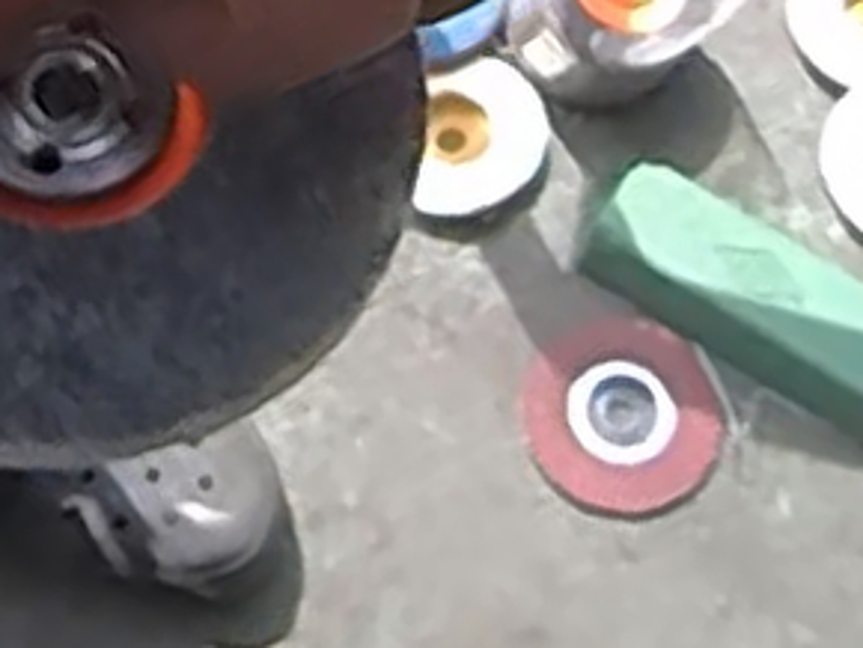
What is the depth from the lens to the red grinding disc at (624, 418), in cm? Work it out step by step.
Edges: (521, 418), (727, 418)
True size across the line of sight ≈ 10.2 cm
Size in pixels = 727 - 521 = 206 px
Focal length ≈ 1880 px
Distance = focal length · true size / size in pixels = 1880 · 10.2 / 206 = 93.1 cm
